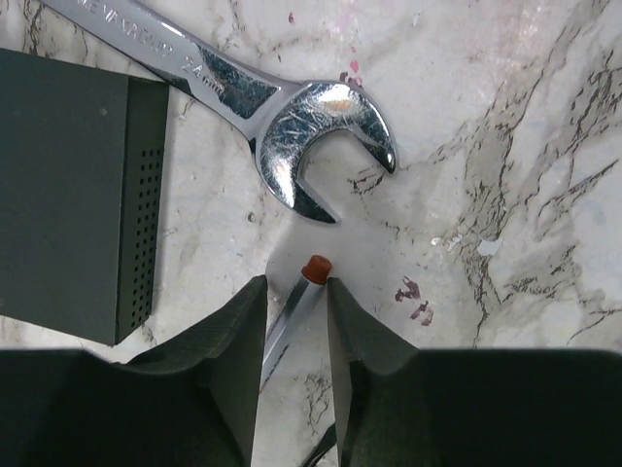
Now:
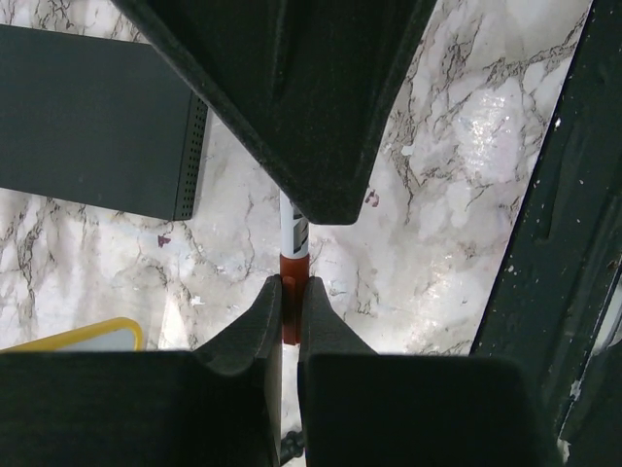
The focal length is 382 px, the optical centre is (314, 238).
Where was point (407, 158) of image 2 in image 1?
[486, 259]
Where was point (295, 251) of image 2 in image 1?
moved
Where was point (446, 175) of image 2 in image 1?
[546, 291]
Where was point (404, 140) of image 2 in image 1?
[485, 232]
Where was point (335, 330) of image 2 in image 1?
on the gripper
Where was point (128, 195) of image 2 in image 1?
[44, 304]
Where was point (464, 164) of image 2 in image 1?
[578, 277]
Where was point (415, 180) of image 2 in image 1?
[494, 294]
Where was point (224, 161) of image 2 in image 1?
[193, 239]
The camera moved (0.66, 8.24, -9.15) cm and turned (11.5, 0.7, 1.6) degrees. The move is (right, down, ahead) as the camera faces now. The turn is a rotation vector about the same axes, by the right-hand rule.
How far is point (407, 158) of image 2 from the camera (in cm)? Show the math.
In image 1: (486, 259)
Lens distortion: small
With the camera's turn undone = (486, 259) rotated by (-11.5, -0.7, -1.6) degrees = (487, 333)
Shift in y = 333 - 158 = 175 px
Pixels from centre = 333 - 238 = 95 px
Depth = (focal length * move down - pixels from centre * move ahead) / shift = (382 * 8.24 - 95 * (-9.15)) / 175 = (3147.68 - (-869.25)) / 175 = 4016.93 / 175 = 23.0 cm
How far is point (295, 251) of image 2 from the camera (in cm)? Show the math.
In image 1: it moved, so can't triangulate
Depth by eye ~ 13.3 cm
